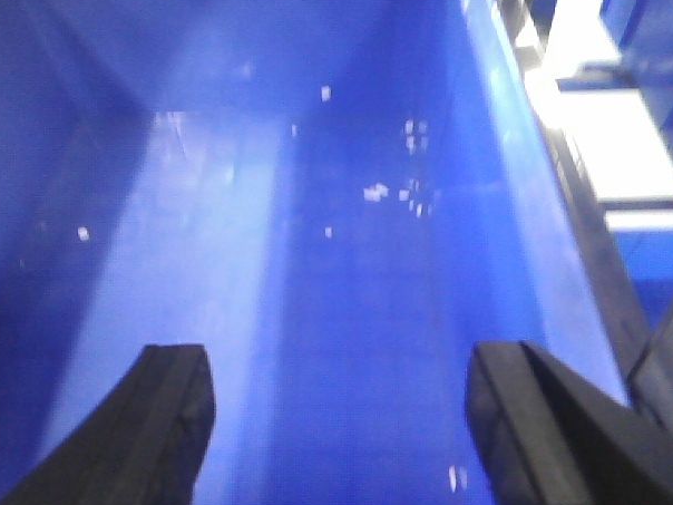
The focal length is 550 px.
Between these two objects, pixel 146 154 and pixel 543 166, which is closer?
pixel 543 166

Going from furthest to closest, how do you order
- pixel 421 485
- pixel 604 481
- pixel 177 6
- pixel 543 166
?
pixel 177 6
pixel 421 485
pixel 543 166
pixel 604 481

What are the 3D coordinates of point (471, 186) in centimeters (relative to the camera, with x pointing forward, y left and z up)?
(29.1, -7.1, 3.5)

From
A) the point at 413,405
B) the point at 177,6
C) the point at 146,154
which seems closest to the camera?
the point at 413,405

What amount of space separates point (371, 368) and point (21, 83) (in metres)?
0.331

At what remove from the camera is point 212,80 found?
46.7cm

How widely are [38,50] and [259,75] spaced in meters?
0.172

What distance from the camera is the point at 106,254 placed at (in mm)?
407

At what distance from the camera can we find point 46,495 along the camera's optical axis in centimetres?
7.2

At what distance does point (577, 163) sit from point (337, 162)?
192 millimetres

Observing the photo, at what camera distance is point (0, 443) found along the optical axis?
32.8 cm

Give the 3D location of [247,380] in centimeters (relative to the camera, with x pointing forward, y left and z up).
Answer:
(34.7, 5.5, -8.0)

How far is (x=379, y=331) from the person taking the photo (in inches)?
14.39

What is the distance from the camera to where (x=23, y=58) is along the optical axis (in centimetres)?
41.3

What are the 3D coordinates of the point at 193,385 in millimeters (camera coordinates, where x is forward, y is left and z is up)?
(101, 26, -24)

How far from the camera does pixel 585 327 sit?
7.04 inches

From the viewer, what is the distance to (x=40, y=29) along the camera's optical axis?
0.426 m

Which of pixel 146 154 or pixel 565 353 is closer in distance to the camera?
pixel 565 353

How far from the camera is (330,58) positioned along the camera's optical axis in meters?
0.452

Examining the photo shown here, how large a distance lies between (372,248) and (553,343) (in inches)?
9.27

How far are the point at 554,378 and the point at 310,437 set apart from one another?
25.2 centimetres

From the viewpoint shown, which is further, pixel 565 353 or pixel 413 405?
pixel 413 405

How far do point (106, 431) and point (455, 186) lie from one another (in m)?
0.294
